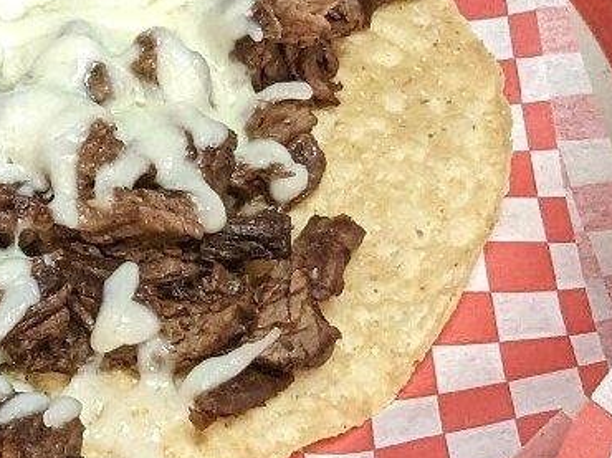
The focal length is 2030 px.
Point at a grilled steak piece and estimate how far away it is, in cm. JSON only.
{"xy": [285, 319], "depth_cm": 34.9}
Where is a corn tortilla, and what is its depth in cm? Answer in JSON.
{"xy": [133, 437], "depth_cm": 34.1}
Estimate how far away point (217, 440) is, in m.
0.338
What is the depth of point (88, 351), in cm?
35.4
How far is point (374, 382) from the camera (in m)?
0.343
